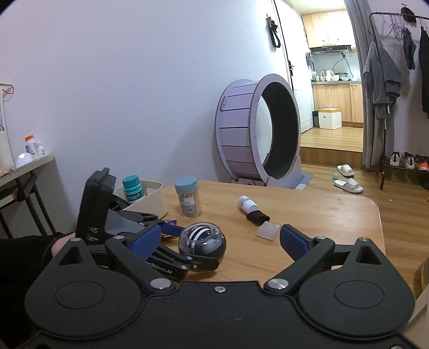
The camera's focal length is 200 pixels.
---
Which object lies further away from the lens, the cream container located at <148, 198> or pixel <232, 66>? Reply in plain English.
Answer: Of the cream container located at <148, 198> and pixel <232, 66>, the one with the larger depth is pixel <232, 66>.
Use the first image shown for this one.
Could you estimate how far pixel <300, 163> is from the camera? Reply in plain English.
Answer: From where the picture was taken, pixel <300, 163> is about 173.3 cm away.
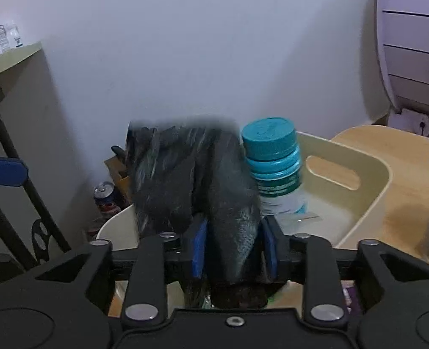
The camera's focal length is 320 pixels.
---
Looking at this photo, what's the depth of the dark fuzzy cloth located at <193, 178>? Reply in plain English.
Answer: The photo places the dark fuzzy cloth located at <193, 178> at a depth of 14.8 cm.
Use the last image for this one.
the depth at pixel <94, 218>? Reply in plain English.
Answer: The photo places pixel <94, 218> at a depth of 82.4 cm.
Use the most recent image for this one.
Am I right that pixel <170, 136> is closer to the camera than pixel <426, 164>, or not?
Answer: yes
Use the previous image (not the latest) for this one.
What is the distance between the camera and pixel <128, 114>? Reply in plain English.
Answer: Pixel <128, 114> is at a depth of 95.9 cm.
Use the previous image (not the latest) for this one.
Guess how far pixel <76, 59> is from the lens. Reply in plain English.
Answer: The estimated depth of pixel <76, 59> from the camera is 66.9 cm.
